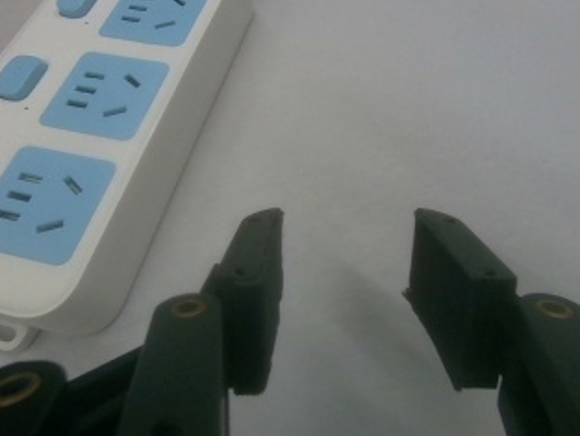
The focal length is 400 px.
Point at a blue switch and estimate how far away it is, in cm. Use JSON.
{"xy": [19, 76], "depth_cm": 13.7}
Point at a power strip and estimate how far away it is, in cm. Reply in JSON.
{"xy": [54, 156], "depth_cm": 12.4}
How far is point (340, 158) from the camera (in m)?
0.155
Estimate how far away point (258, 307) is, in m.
0.070
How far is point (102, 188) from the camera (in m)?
0.118
